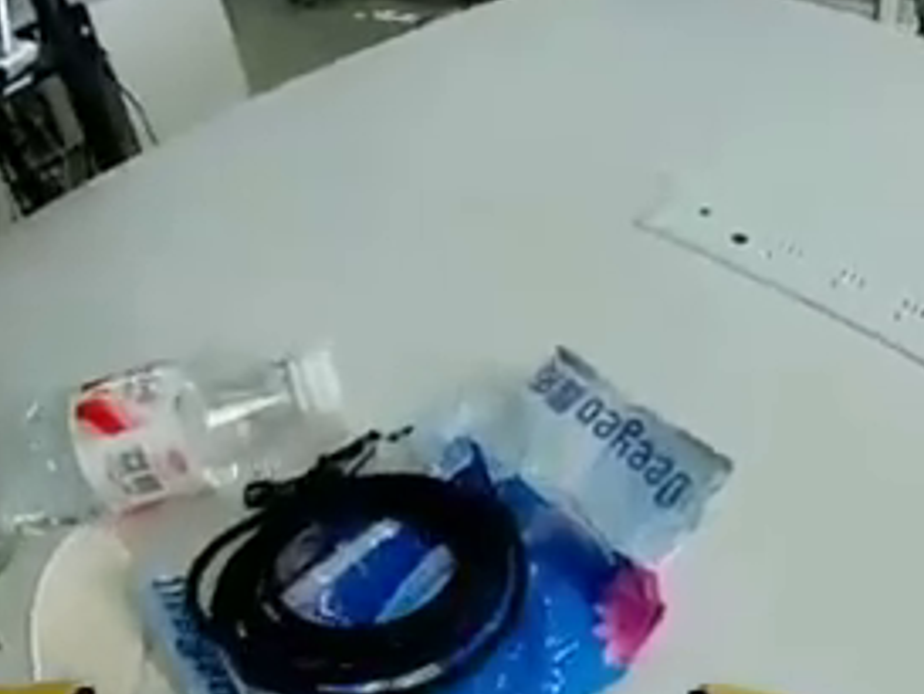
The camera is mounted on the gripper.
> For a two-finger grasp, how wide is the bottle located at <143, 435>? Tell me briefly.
To grasp the bottle located at <143, 435>, the gripper must open about 0.057m.
